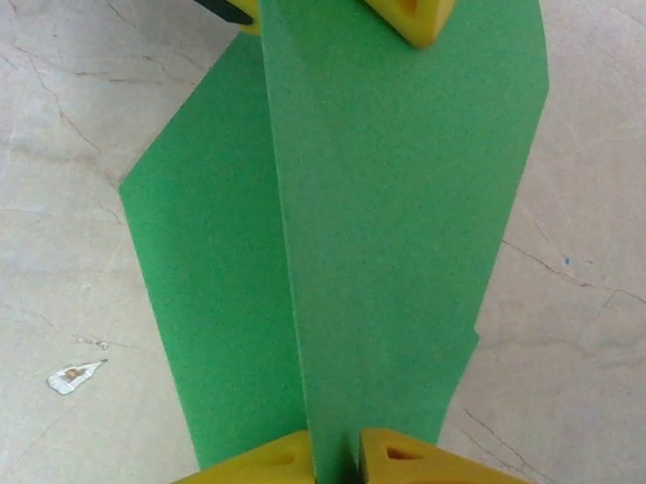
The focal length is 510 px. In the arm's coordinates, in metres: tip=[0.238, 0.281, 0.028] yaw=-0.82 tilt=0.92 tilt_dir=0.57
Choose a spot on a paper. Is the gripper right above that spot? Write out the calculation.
Paper: pixel (391, 214)
Spot straight below the gripper: (341, 457)
Gap right in the picture ≈ 0.014 m
Gap up in the picture ≈ 0.055 m
Picture right, in the arm's axes = (cos(yaw), sin(yaw)) = (cos(-0.82), sin(-0.82)) = (0.682, -0.731)
Picture up, in the arm's axes = (-sin(yaw), cos(yaw)) = (0.731, 0.682)
Move = gap right * picture right + gap up * picture up = 0.014 * (0.682, -0.731) + 0.055 * (0.731, 0.682) = (0.050, 0.027) m
Goal = tip + move = (0.238, 0.281) + (0.050, 0.027) = (0.288, 0.308) m
Length of the move = sqrt(0.050^2 + 0.027^2) = 0.057 m
Lined up (within 0.02 m)? 0.057 >= 0.02, so no
